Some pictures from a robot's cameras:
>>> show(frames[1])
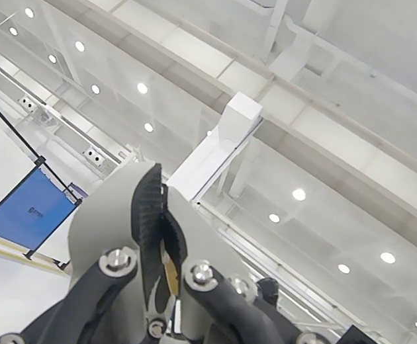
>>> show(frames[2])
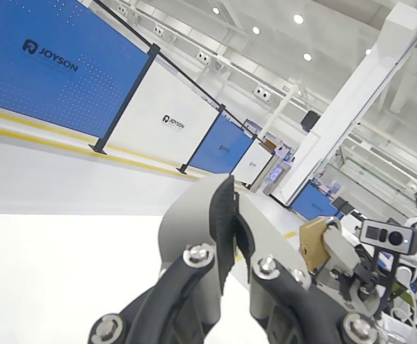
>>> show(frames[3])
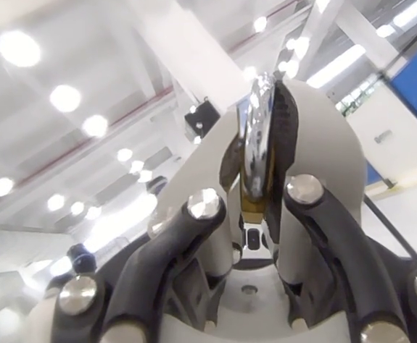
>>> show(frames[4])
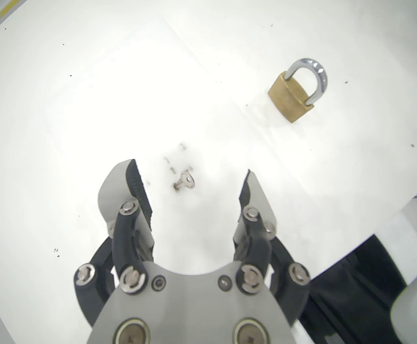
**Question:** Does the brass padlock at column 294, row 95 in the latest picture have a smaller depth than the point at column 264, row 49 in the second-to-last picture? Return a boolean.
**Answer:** true

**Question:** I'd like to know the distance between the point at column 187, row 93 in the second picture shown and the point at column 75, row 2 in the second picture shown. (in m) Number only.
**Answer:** 1.42

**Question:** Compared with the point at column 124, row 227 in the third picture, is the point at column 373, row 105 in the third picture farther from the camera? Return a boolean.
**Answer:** false

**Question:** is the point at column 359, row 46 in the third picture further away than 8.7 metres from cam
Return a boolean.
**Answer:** false

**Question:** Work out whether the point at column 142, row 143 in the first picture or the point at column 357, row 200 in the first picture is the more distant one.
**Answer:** point at column 142, row 143 in the first picture

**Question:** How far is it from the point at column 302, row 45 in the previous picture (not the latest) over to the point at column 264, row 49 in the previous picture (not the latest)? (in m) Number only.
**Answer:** 0.82

